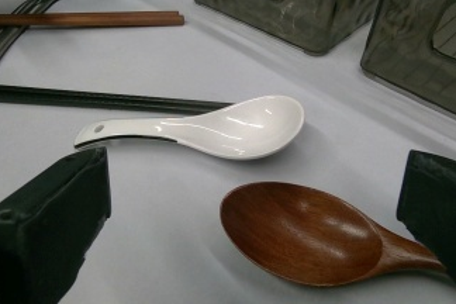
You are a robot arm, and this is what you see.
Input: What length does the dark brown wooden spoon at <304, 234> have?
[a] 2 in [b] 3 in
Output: b
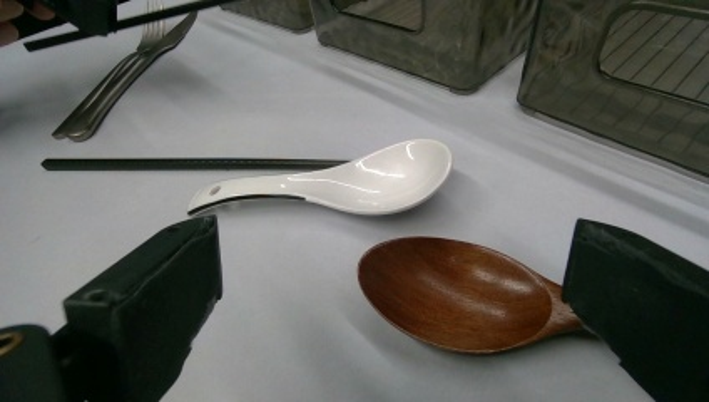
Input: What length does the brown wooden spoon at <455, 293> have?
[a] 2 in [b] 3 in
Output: b
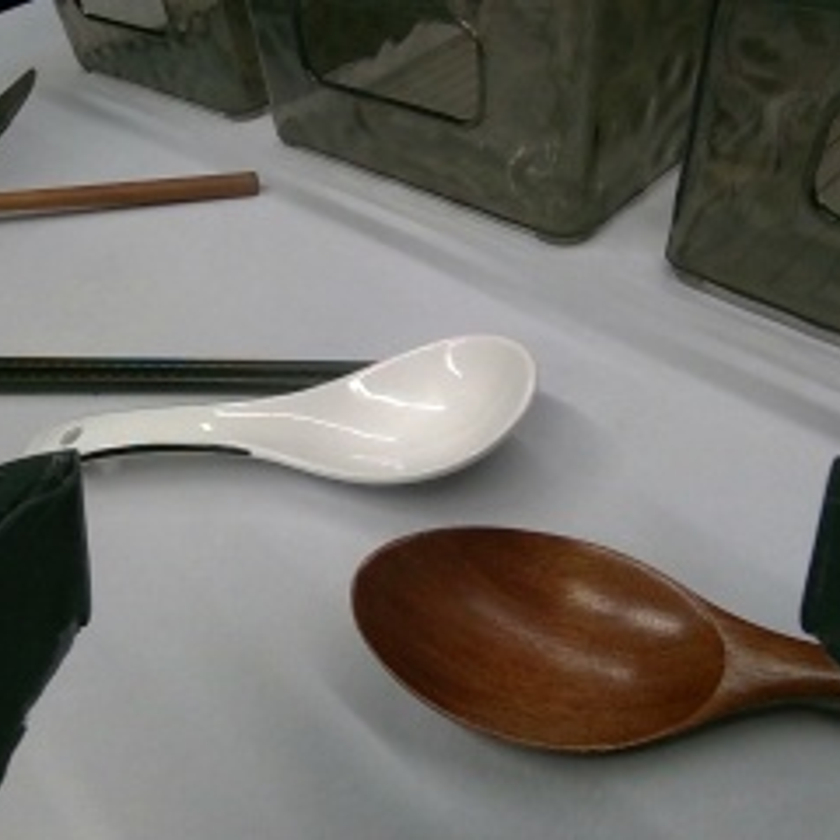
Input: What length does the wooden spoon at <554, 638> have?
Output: 3 in
